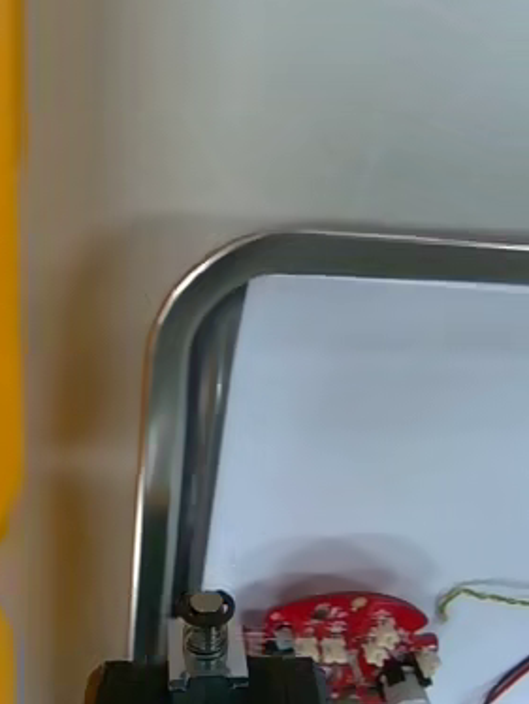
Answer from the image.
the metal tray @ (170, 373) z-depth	8.0 in.
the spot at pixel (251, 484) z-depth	10.2 in.
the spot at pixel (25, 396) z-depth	9.1 in.
